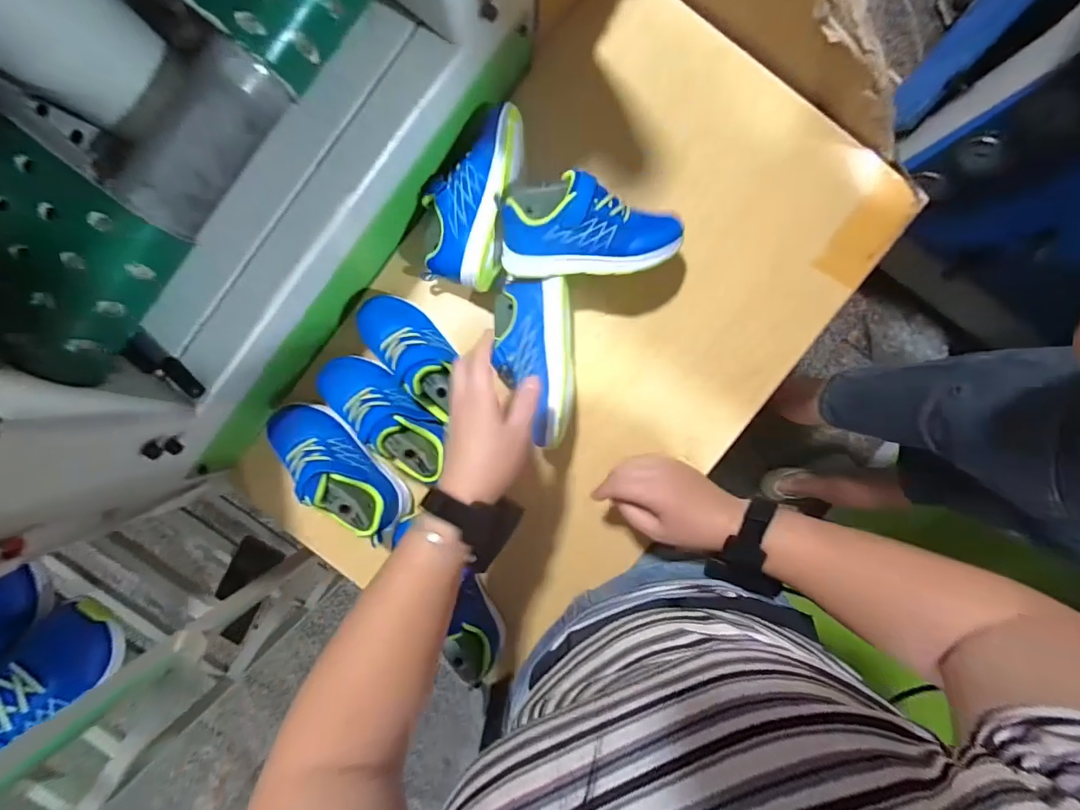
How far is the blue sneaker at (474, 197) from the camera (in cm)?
51.7
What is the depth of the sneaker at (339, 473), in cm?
52.9
